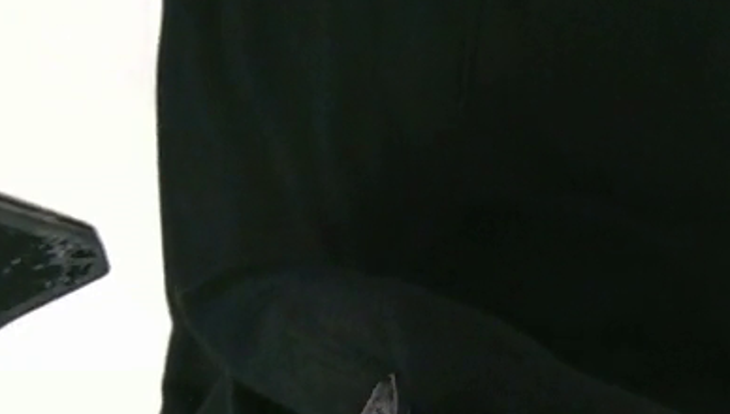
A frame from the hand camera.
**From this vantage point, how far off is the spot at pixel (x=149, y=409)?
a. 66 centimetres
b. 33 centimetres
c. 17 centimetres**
b

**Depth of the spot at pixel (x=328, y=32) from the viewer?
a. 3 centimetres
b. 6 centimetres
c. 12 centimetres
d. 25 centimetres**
d

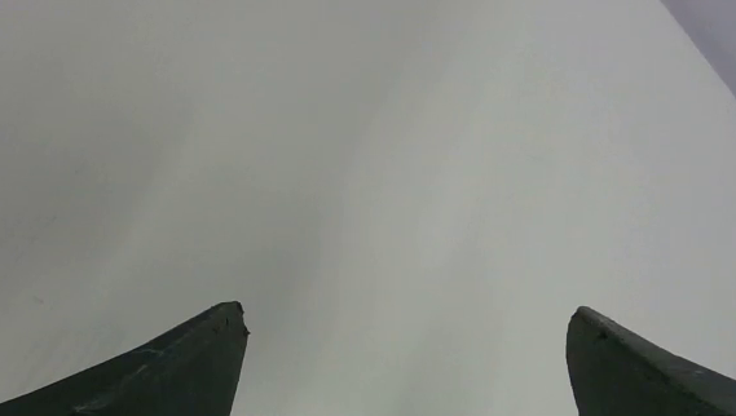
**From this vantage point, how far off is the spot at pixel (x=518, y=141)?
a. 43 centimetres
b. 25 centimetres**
a

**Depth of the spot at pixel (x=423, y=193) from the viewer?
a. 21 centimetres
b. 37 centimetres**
b

